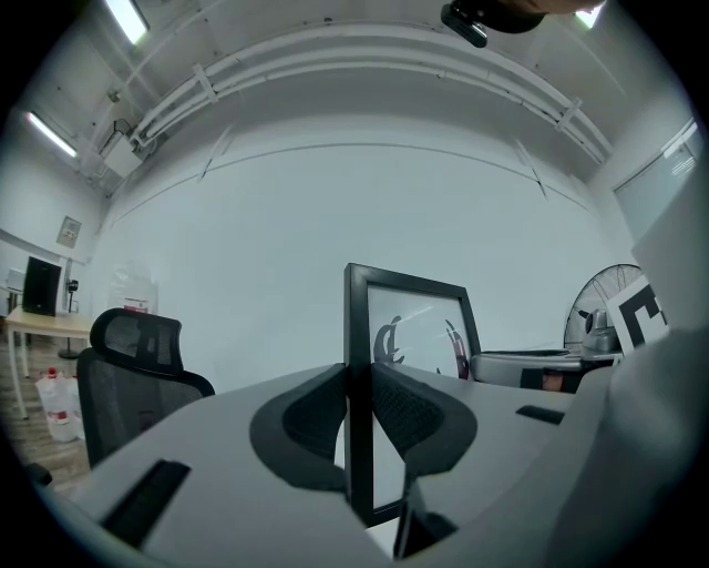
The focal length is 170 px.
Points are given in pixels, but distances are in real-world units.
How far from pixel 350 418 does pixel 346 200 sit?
2.521 ft

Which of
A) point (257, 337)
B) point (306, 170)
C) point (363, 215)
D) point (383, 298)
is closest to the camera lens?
point (383, 298)

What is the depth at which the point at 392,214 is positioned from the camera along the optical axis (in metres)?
0.680

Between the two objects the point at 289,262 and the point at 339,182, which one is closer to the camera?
the point at 289,262

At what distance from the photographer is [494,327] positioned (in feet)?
1.820

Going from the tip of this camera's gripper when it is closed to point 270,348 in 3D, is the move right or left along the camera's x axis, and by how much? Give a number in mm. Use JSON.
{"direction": "left", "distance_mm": 335}

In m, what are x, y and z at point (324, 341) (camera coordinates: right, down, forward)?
(-0.116, 0.209, 0.576)

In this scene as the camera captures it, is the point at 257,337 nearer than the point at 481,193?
Yes

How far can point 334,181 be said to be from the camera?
0.736 metres

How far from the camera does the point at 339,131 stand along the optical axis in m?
0.843

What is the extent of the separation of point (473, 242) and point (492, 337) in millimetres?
412

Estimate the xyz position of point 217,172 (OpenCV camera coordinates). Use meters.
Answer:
(-0.959, -0.765, 0.831)

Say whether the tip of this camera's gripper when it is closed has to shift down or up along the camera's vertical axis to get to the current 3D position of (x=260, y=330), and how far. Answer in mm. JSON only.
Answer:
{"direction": "down", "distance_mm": 132}

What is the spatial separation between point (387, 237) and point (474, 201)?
52.4 centimetres

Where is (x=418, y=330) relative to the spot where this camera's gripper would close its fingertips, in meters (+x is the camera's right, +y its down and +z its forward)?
(0.046, -0.013, 0.027)

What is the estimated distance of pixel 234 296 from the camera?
0.627 m

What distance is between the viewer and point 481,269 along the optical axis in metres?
0.612

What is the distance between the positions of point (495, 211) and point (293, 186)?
1042 millimetres

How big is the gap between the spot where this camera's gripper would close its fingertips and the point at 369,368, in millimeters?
10

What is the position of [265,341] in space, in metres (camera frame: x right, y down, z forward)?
(-0.353, 0.226, 0.583)

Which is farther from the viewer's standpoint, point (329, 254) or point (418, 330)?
point (329, 254)

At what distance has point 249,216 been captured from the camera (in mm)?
715

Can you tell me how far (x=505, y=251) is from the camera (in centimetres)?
62.5

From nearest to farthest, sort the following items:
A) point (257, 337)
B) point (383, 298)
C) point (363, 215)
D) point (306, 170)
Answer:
point (383, 298) → point (257, 337) → point (363, 215) → point (306, 170)

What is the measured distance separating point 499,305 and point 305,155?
1.230 meters

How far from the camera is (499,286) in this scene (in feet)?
1.940

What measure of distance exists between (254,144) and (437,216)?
1.296 metres
